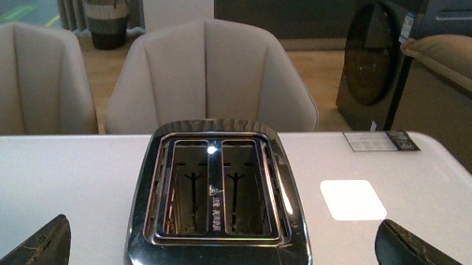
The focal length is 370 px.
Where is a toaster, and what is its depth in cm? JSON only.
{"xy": [217, 257], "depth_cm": 27.7}
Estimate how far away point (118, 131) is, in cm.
83.8
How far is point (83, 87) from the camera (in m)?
0.893
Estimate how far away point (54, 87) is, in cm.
93.9
